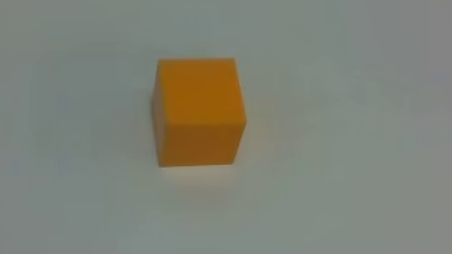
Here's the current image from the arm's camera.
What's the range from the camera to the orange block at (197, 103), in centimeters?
37.1 centimeters
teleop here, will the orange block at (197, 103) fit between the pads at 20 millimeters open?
nope
